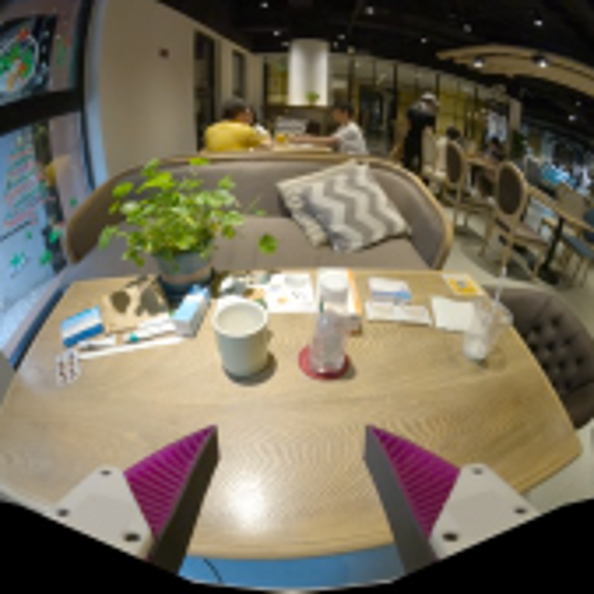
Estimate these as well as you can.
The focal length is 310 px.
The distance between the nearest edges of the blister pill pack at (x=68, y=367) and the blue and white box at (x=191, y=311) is 219 millimeters.
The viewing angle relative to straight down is 53°.
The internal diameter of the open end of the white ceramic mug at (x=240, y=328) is 78 millimeters.
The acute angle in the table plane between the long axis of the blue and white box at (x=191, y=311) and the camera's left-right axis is 79°.
